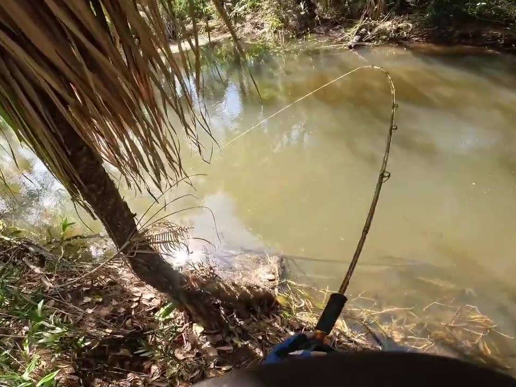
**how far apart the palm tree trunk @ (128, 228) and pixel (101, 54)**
The 3D distance between the palm tree trunk @ (128, 228) and pixel (101, 54) comes to 3.0ft.

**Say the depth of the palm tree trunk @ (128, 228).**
The estimated depth of the palm tree trunk @ (128, 228) from the camera is 7.0ft.

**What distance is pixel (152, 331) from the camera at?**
Pixel (152, 331) appears at a camera distance of 9.1ft.

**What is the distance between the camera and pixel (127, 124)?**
The z-distance from the camera to pixel (127, 124) is 5.4ft.

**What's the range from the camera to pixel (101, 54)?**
In this image, the depth of pixel (101, 54) is roughly 4.7ft.

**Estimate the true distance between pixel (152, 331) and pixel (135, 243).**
The actual distance between pixel (152, 331) and pixel (135, 243) is close to 2.7ft.

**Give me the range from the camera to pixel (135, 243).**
Looking through the camera, pixel (135, 243) is about 7.2ft away.

